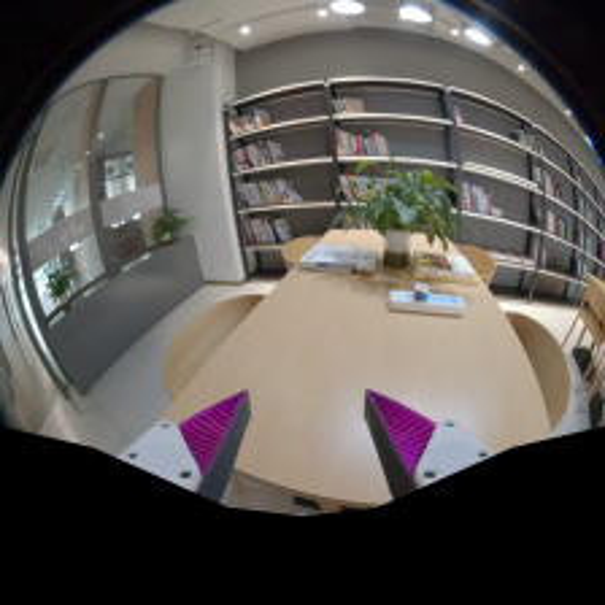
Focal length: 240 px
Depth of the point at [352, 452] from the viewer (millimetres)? Approximately 262 millimetres.
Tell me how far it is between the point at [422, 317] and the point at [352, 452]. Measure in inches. Approximately 14.1 inches.
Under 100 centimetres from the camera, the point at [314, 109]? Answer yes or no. No.
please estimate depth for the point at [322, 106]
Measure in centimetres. Approximately 167.5 centimetres.
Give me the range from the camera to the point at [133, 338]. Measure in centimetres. Approximately 179.4 centimetres.
